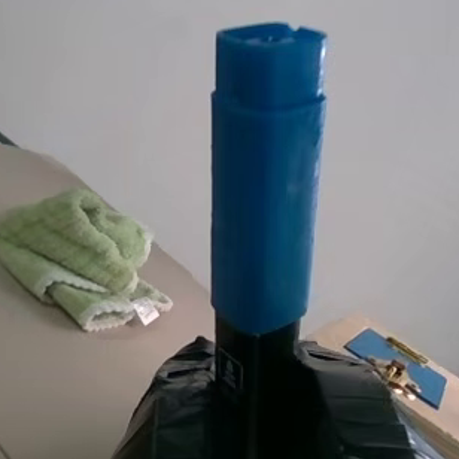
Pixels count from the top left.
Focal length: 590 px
Check which of the blue cap near (267, 185) and the crumpled green cloth near (79, 260) is farther from the camera. Tell me briefly. -> I think the crumpled green cloth.
How wide do my fingers need to spread to hold the blue cap near (267, 185)? Tell me briefly. -> About 1.3 centimetres.
Along whichever side is longest, how long is the blue cap near (267, 185)? Tell me briefly. -> My estimate is 3.7 centimetres.
